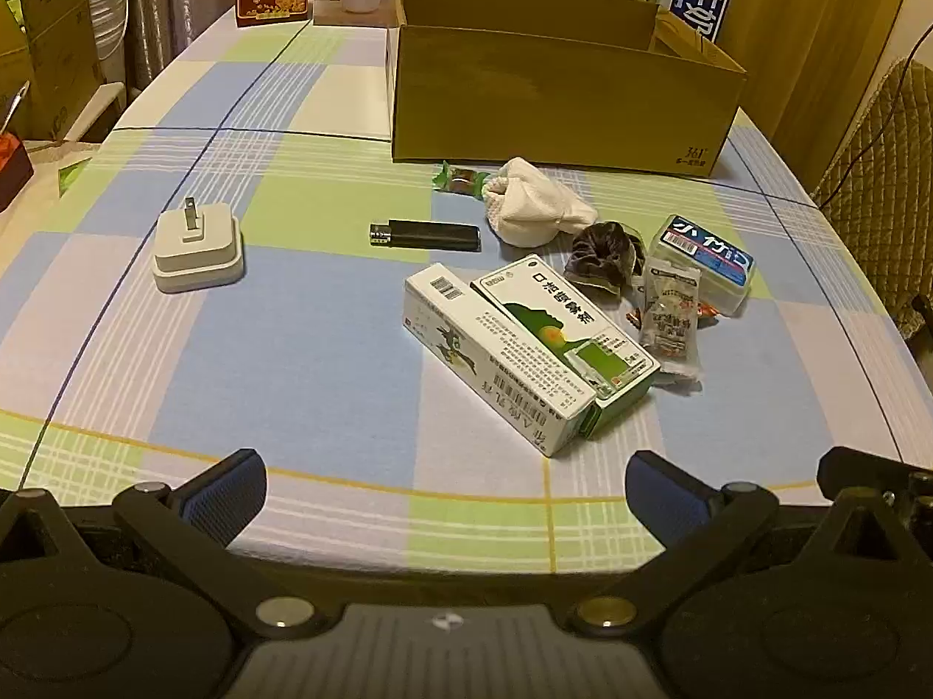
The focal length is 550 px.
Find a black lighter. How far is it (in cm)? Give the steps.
Location: (425, 235)
Endpoints: (368, 232), (480, 239)
Size in pixels = sqrt((480 - 368)**2 + (239 - 232)**2) = 112 px
True size ~ 8.2 cm
Distance from the camera = focal length * true size / size in pixels = 550 * 8.2 / 112 = 40.3 cm
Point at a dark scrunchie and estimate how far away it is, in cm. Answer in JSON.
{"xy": [604, 257], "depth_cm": 38.7}
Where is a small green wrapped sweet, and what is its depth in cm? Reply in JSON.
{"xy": [456, 178], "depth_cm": 45.2}
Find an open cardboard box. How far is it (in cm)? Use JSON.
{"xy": [556, 104], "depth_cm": 45.0}
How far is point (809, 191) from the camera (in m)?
1.07
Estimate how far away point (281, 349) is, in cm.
32.5
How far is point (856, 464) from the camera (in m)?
0.16
